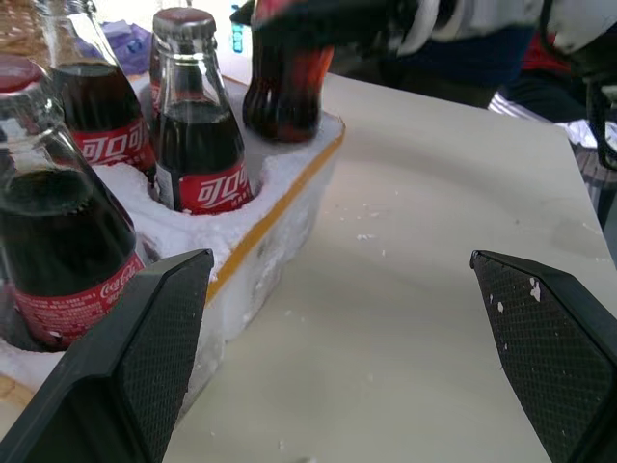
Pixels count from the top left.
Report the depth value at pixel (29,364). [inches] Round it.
Looks like 5 inches.

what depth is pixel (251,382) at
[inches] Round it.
About 9 inches from the camera.

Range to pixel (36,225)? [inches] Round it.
Approximately 5 inches.

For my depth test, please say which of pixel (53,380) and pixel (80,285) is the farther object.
Looks like pixel (80,285).

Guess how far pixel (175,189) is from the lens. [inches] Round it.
It's about 8 inches away.

